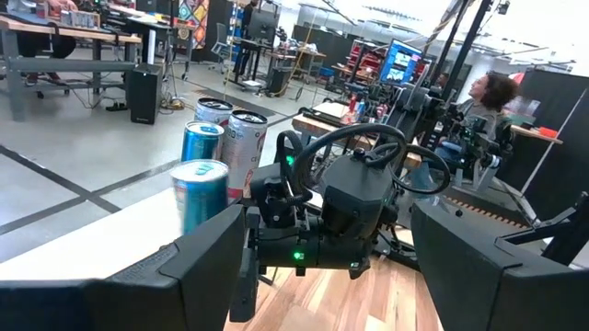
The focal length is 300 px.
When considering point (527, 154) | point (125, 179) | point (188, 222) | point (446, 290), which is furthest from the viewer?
point (527, 154)

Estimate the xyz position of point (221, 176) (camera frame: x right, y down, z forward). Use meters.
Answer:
(-0.077, 0.008, 0.308)

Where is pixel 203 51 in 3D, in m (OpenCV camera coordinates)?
(-1.766, -2.214, 5.670)

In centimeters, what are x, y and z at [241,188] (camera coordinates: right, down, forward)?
(-8.3, 3.0, 45.1)

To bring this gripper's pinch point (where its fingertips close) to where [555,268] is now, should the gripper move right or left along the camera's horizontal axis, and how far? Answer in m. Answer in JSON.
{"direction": "right", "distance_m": 0.042}

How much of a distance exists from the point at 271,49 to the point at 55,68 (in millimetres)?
3205

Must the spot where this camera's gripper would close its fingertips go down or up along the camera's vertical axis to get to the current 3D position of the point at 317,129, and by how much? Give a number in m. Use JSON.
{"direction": "up", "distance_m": 0.242}

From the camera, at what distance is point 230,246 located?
85 millimetres

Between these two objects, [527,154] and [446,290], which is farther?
[527,154]

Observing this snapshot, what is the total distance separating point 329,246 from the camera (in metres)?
0.308

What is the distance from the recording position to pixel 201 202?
0.308 meters

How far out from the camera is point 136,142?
110.61 inches

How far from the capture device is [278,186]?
283 millimetres

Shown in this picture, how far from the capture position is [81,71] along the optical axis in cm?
292.8

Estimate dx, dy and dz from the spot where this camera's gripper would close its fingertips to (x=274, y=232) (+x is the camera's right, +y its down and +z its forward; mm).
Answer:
(-32, 46, 191)

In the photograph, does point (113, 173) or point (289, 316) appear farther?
point (113, 173)

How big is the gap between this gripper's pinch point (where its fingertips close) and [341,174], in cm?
17.2

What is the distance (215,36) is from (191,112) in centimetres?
231.0

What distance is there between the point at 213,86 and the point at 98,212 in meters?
3.690

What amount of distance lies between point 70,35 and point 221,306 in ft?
11.285

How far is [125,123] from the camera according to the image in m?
3.124

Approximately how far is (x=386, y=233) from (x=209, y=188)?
58.8 centimetres

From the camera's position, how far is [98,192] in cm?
199.8

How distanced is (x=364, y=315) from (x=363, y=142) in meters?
1.207

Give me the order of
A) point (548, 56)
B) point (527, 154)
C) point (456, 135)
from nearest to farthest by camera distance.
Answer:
point (456, 135)
point (527, 154)
point (548, 56)

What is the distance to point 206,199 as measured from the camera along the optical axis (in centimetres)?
30.9

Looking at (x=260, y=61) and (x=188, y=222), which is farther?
(x=260, y=61)
